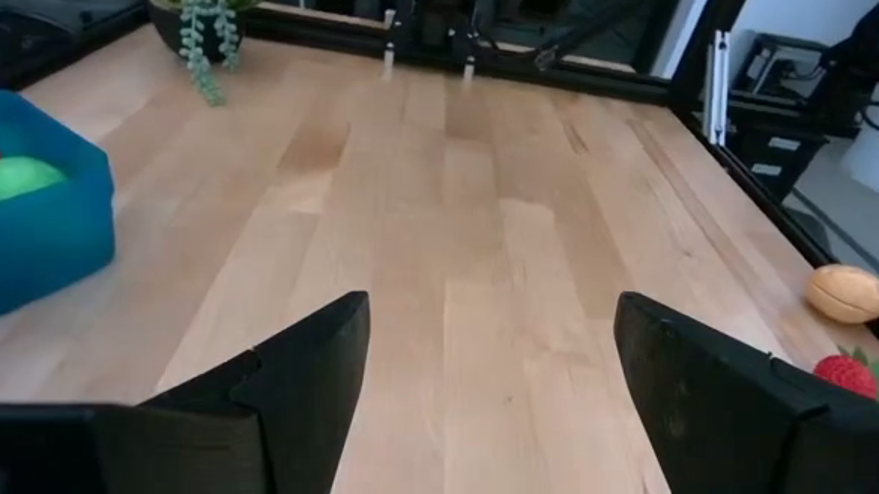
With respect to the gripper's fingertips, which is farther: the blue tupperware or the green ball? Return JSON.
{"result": "green ball"}
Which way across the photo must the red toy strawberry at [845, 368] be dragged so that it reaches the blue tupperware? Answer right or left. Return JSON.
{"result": "left"}
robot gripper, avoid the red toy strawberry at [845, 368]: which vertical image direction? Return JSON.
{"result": "up"}
